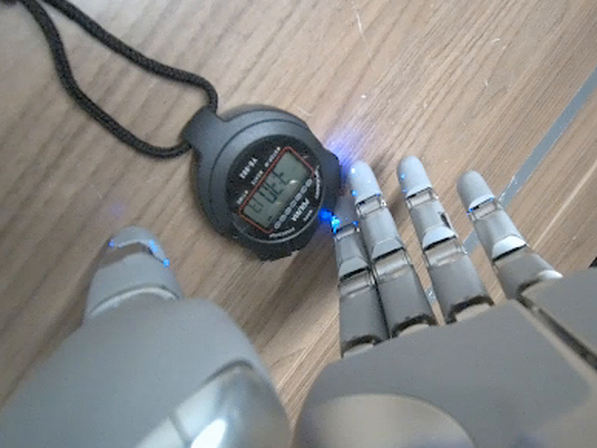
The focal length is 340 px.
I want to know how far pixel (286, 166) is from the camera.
About 15.4 centimetres
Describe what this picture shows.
A grey robotic hand is reaching towards a black digital stopwatch with a cord, lying on a wooden surface.
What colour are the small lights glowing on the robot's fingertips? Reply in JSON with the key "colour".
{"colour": "blue"}
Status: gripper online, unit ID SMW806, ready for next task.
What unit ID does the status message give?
The unit ID is SMW806.
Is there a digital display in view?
Yes, there is a digital display in view.
